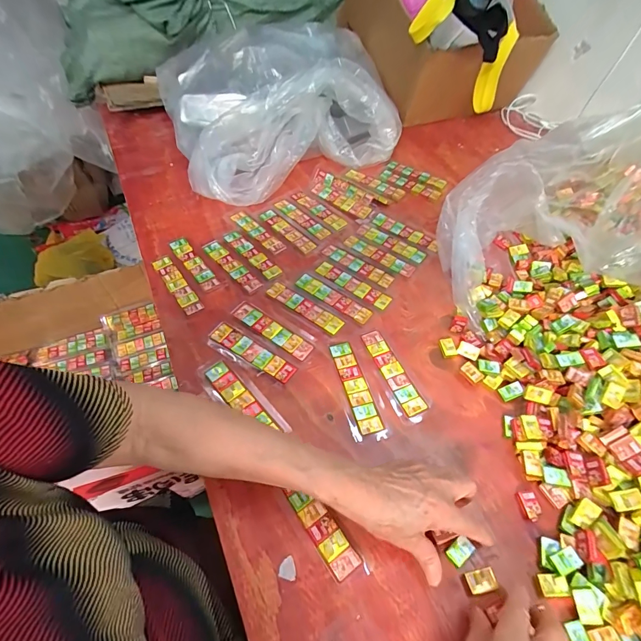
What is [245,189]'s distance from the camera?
63.8cm

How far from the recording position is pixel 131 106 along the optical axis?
2.582ft

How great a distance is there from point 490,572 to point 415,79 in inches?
32.54

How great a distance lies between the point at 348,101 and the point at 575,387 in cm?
56.4

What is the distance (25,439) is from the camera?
21.9 cm

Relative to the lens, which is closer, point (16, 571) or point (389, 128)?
point (16, 571)

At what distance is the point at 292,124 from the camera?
24.89 inches

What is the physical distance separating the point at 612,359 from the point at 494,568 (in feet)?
0.861

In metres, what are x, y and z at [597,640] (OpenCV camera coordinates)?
(0.230, 0.266, 0.308)

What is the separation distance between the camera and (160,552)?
37.1 centimetres

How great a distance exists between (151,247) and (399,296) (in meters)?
0.382

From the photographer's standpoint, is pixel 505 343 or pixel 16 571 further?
pixel 505 343

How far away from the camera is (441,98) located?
2.634 ft

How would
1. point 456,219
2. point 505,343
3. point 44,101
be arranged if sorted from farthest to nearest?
point 44,101, point 456,219, point 505,343

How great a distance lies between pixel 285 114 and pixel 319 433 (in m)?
0.524

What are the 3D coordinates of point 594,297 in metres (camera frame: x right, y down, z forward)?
(0.368, -0.031, 0.497)

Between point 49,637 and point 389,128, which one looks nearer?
point 49,637

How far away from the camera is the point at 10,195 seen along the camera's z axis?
1.227m

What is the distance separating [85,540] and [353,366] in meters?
0.302

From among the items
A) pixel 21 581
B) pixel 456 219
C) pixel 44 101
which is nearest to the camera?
pixel 21 581

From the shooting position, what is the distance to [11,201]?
1238mm

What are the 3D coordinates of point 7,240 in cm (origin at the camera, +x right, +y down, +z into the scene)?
(-116.0, -29.6, 136.9)

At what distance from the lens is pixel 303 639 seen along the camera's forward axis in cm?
31.0
